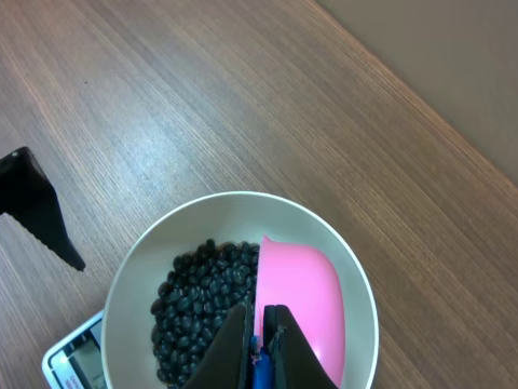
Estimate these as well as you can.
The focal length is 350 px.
Measured at the fingertips, my distance to the scale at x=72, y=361 is 25 centimetres.
In camera coordinates, the bowl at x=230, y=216 has a depth of 26 centimetres.
Relative to the gripper, the bowl is on the left.
